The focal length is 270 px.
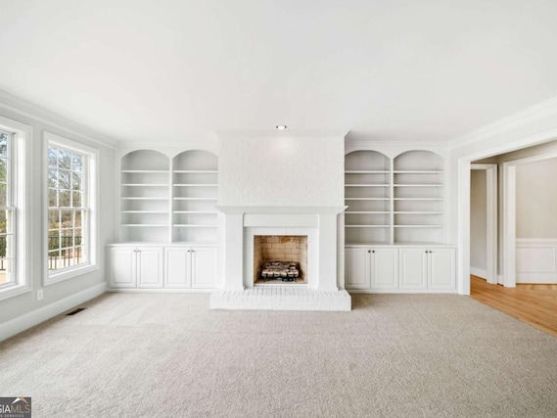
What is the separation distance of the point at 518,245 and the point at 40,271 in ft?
25.3

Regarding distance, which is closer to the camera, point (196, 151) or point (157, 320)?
point (157, 320)

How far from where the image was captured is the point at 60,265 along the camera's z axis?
388cm

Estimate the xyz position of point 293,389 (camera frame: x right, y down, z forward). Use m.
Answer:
(0.12, 1.41, 2.14)

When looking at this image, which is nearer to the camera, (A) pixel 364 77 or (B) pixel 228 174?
(A) pixel 364 77

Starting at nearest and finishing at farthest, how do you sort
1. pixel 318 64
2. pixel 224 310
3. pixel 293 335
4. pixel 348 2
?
1. pixel 348 2
2. pixel 318 64
3. pixel 293 335
4. pixel 224 310

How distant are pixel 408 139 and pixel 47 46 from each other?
469 cm

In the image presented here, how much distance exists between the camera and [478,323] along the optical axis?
10.9 ft

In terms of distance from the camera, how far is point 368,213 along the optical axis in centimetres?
504

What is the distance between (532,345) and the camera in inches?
110

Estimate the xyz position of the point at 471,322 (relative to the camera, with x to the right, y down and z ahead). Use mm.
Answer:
(2406, 1415, 3367)

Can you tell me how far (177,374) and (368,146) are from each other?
427 centimetres

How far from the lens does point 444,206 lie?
16.0 ft

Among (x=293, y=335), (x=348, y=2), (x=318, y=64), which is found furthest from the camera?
(x=293, y=335)

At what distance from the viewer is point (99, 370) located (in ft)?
7.85

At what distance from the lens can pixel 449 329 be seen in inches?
125

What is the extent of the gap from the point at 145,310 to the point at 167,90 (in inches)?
114

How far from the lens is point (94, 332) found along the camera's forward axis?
10.2 feet

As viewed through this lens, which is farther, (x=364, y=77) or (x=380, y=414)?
(x=364, y=77)

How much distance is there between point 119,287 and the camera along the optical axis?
4685 millimetres

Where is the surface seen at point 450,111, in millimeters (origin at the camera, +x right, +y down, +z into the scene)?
(2071, -1176, 3246)

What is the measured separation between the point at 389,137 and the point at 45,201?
4978mm

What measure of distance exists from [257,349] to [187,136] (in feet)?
11.3
